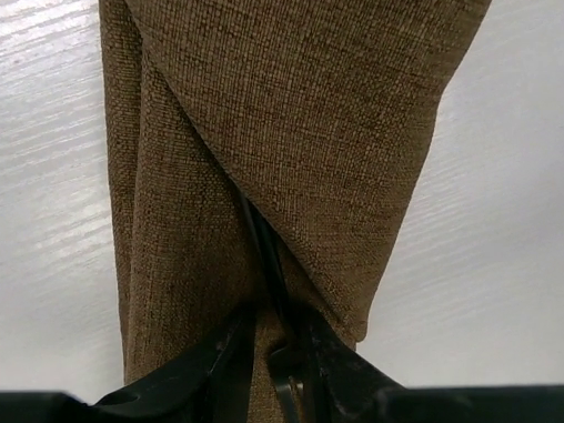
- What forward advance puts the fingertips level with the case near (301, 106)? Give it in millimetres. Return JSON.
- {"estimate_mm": 14}
